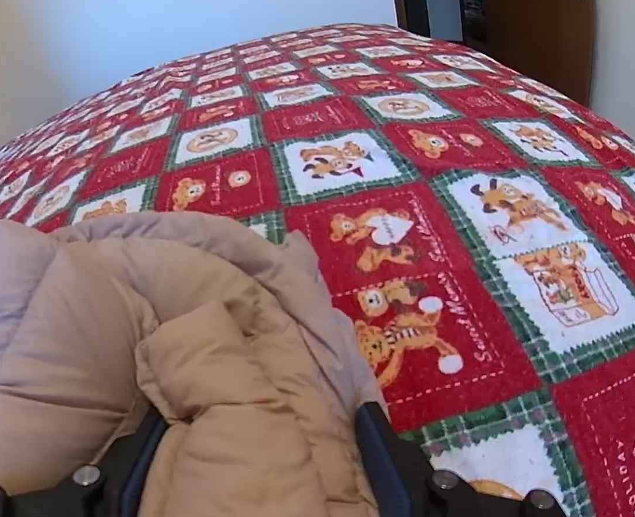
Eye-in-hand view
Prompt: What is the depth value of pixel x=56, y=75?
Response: The distance between the lens and pixel x=56, y=75 is 141.5 centimetres.

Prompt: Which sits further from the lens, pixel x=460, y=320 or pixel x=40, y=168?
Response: Of pixel x=40, y=168 and pixel x=460, y=320, the more remote from the camera is pixel x=40, y=168.

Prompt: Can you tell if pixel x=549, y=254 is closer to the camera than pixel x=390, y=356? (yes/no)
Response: No.

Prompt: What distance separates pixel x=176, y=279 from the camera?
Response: In this image, the depth of pixel x=176, y=279 is roughly 11.8 centimetres.

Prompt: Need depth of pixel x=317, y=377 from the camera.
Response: From the lens, pixel x=317, y=377 is about 10.6 centimetres away.

